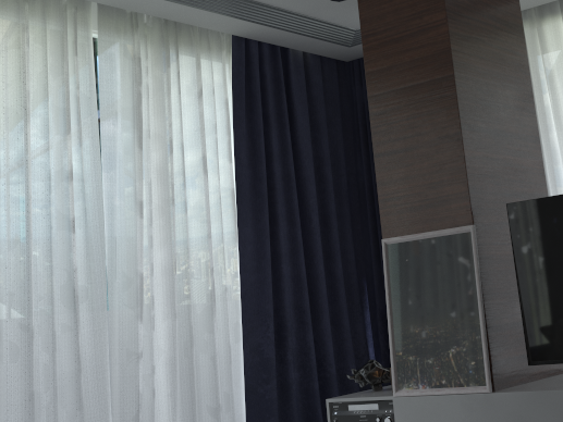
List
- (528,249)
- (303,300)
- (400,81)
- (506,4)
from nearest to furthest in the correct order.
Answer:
(528,249) → (400,81) → (506,4) → (303,300)

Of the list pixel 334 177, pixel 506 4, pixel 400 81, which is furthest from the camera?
pixel 334 177

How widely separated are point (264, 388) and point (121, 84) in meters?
1.84

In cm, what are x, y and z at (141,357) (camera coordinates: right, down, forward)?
(-67, 69, 488)

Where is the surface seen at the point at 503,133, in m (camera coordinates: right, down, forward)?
(1.07, -0.37, 4.58)

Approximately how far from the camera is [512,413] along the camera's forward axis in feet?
13.2

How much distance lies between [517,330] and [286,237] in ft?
6.00

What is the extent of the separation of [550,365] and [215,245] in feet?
6.31

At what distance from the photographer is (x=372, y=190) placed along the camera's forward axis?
6.37m

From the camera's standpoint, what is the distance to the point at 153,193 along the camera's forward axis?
5.18 metres

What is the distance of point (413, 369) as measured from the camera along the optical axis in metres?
4.39

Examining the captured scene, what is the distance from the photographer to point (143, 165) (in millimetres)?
5116

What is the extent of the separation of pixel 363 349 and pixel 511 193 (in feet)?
6.61

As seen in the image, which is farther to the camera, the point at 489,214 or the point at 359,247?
the point at 359,247

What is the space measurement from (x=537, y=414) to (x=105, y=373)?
79.6 inches

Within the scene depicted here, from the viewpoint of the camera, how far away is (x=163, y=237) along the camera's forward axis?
16.9 ft

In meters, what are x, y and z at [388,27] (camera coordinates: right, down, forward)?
(0.51, -0.88, 4.56)

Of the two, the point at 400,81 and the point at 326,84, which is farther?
the point at 326,84

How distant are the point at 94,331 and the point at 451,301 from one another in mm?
1691

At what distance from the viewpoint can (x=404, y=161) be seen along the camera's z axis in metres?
4.48

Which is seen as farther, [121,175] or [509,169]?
[121,175]

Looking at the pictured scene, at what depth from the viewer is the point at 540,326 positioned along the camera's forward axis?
4177mm

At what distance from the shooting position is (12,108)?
4564mm
